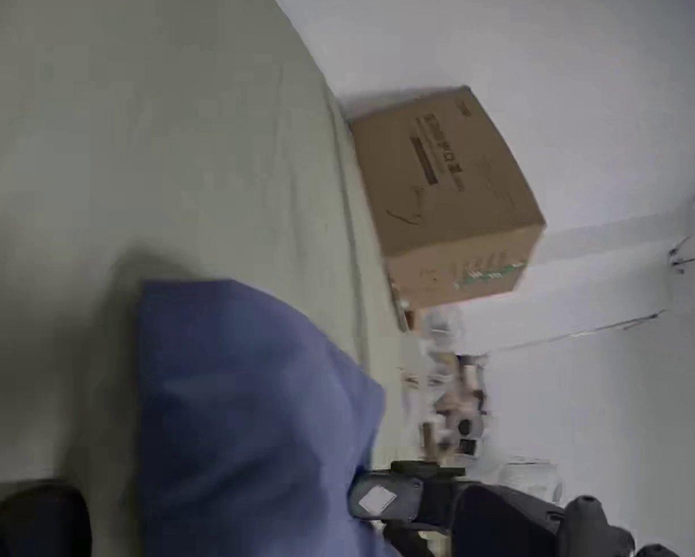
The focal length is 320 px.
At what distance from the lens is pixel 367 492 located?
0.198 metres

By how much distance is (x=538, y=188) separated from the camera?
160.6 cm

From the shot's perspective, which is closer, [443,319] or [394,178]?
[394,178]

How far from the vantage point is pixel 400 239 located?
0.918 meters

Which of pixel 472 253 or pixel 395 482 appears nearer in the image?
pixel 395 482

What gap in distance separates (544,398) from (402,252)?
238.8cm

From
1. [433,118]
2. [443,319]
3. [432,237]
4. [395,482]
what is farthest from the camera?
[443,319]

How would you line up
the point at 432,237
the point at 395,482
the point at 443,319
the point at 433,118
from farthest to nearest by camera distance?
the point at 443,319, the point at 433,118, the point at 432,237, the point at 395,482

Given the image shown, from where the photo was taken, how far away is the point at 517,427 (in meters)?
2.364

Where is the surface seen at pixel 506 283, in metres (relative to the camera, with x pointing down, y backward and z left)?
(-0.002, -1.206, -0.629)

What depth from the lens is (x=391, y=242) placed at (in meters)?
0.921

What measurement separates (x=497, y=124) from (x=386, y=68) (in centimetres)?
55.2

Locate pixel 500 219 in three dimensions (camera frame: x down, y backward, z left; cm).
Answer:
(-17.4, -86.0, -42.9)

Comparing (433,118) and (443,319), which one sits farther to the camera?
(443,319)

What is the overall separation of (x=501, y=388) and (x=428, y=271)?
2.058 m

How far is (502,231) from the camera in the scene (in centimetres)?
85.7

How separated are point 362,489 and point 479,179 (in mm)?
928

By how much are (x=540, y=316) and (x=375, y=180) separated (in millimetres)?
2165

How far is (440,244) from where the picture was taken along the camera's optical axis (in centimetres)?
89.4

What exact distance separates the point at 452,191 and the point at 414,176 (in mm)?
125

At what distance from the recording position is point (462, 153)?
962 millimetres

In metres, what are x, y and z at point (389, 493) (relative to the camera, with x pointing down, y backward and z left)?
(0.152, -0.201, -0.038)

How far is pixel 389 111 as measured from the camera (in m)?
1.107
